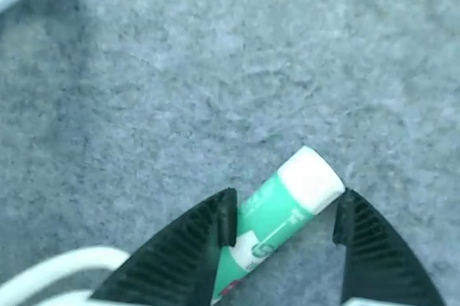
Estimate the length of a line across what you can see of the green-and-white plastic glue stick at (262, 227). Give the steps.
True span ~ 2.0 cm
Opposite edges: (242, 203), (279, 246)
Apparent span = sqrt((279 - 242)**2 + (246 - 203)**2) = 57 px
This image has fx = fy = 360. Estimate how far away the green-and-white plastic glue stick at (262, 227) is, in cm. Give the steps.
Depth = focal length * true span / apparent span = 360 * 2.0 / 57 = 12.6 cm
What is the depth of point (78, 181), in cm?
14.6
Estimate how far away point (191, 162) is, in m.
0.136
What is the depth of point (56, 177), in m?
0.148
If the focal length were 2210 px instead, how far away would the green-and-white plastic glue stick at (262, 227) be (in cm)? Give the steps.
Depth = focal length * true span / apparent span = 2210 * 2.0 / 57 = 77.5 cm
